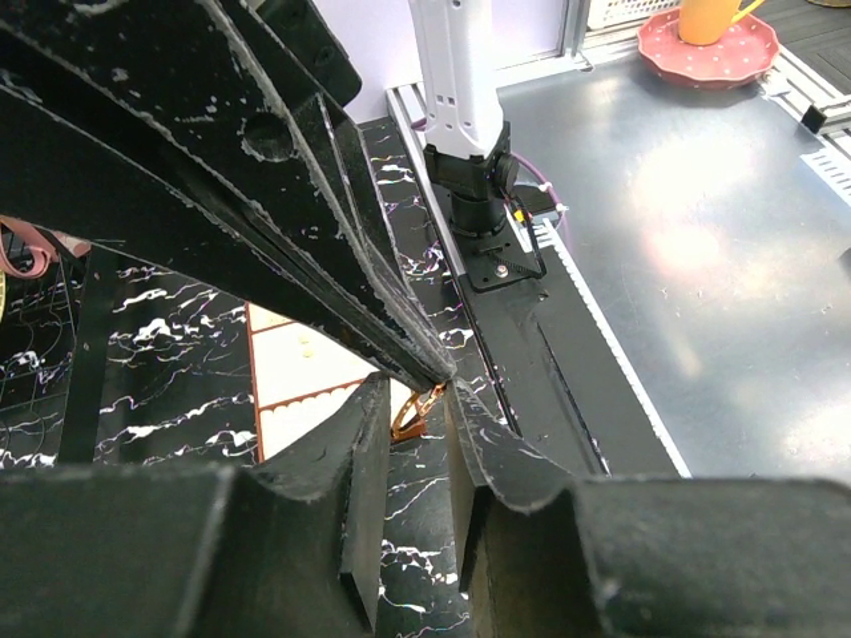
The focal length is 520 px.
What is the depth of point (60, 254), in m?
0.532
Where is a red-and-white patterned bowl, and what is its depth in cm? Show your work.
Location: (739, 59)
Edge pixels: (639, 43), (775, 56)
Size in pixels = √((775 − 639)² + (56 − 43)²) = 137 px
Real size ≈ 18.8 cm
Depth = focal length × real size ÷ size in pixels = 520 × 18.8 ÷ 137 = 71.4 cm
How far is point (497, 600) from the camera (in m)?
0.066
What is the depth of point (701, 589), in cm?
3.0
